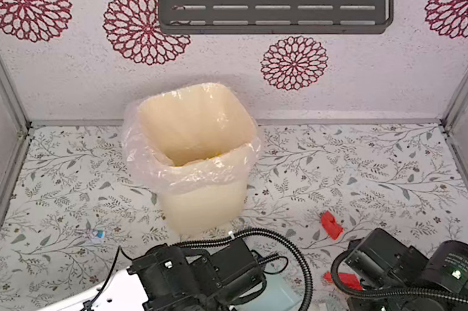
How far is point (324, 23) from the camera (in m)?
0.962
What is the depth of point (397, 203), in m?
1.069
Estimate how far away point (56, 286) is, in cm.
93.5
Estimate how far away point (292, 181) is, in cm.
111.5
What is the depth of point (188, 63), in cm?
113.9
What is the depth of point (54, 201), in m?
1.077
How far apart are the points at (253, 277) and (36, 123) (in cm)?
92.1
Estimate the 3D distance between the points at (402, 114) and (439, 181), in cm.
24.8
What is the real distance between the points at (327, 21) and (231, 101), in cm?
26.9
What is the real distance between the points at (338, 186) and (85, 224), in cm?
60.9
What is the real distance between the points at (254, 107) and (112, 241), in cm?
52.9
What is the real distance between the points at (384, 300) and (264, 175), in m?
0.562
